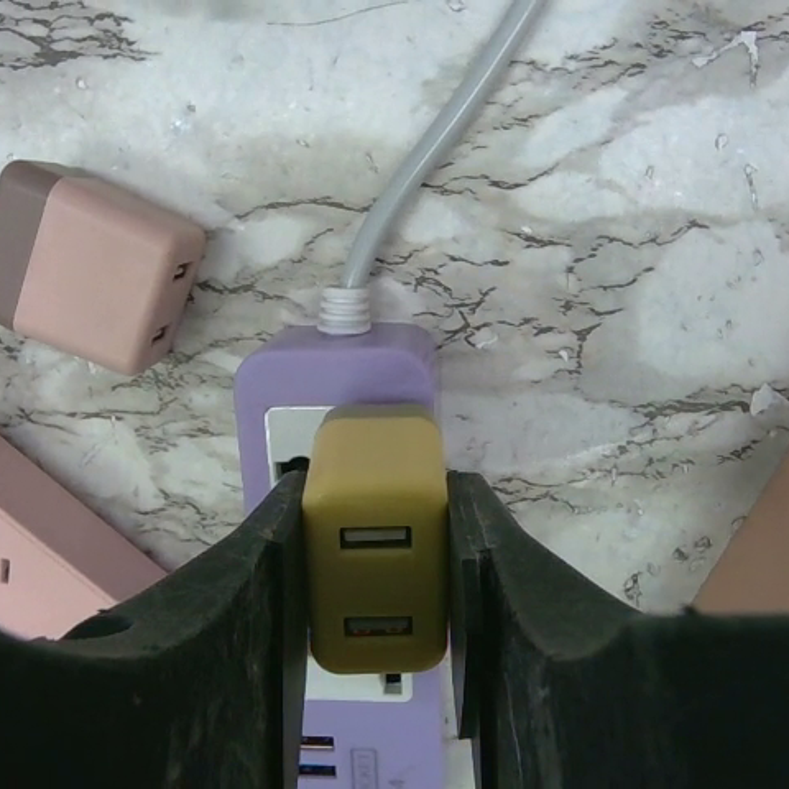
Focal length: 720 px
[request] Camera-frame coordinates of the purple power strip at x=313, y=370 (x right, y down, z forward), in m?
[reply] [-0.024, -0.007, 0.167]
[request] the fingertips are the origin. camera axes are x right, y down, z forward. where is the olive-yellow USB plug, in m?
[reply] [-0.001, -0.005, -0.024]
